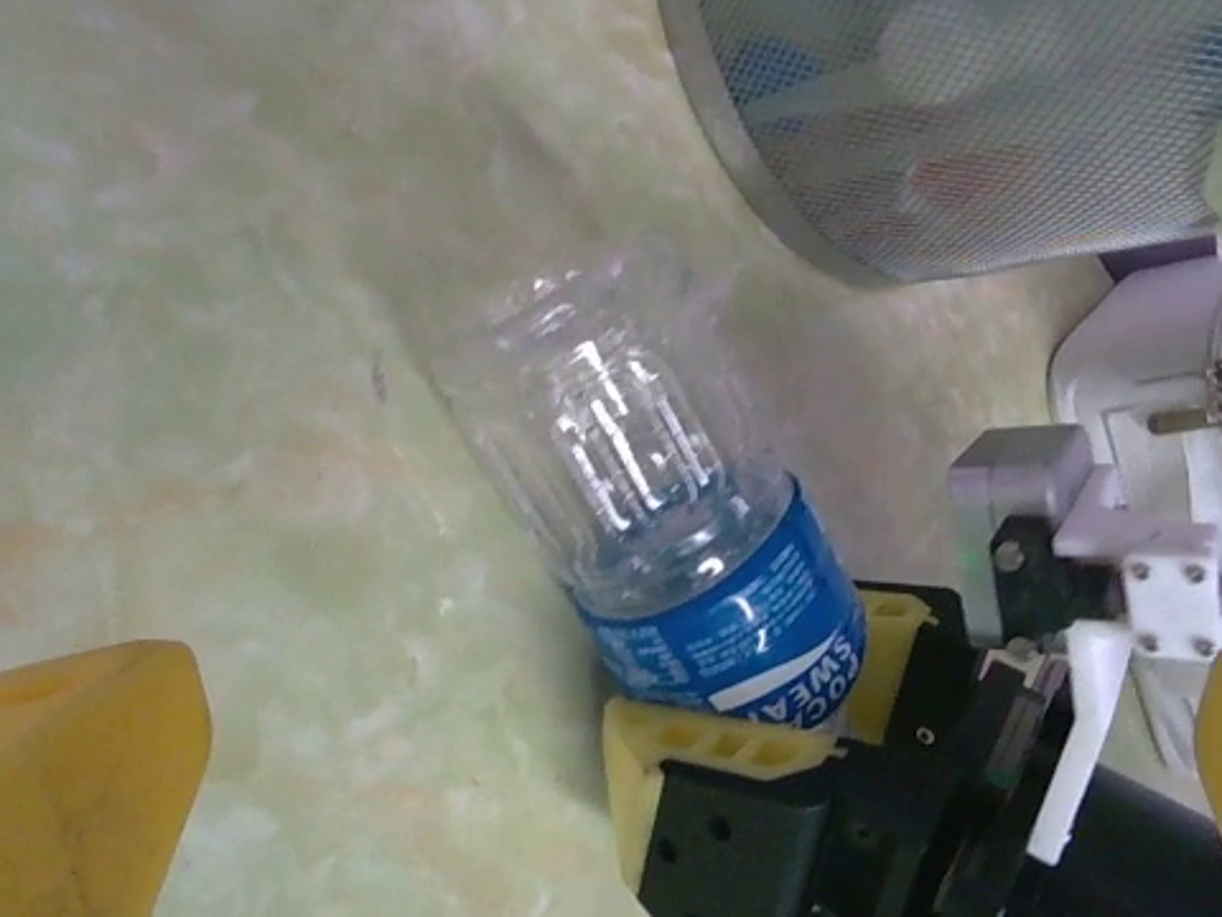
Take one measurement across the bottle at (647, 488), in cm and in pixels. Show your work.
True size ≈ 12.8 cm
Edges: (533, 283), (778, 721)
Apparent size = √((778 - 533)² + (721 - 283)²) = 502 px
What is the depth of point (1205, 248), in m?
0.62
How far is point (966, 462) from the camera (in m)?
0.21
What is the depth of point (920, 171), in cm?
32.2
